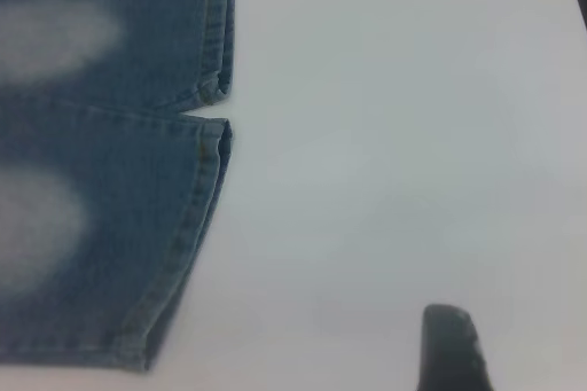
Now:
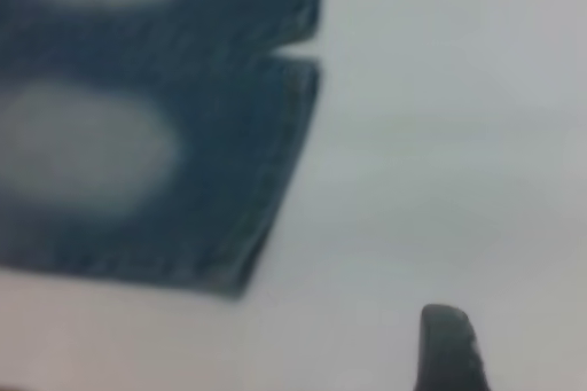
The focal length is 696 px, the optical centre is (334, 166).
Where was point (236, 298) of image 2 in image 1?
[144, 372]
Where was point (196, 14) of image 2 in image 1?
[104, 83]
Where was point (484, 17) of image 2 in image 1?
[391, 73]
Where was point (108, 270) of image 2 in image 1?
[6, 351]
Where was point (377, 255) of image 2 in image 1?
[292, 314]
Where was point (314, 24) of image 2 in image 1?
[226, 87]
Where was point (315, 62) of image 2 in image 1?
[227, 122]
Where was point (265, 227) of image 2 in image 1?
[175, 294]
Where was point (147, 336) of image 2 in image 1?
out of view
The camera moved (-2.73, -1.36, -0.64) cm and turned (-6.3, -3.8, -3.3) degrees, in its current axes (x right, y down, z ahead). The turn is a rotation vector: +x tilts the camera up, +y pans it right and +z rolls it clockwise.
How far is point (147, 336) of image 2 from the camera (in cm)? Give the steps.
Match in image 1: out of view, so can't triangulate
Depth: about 42.7 cm
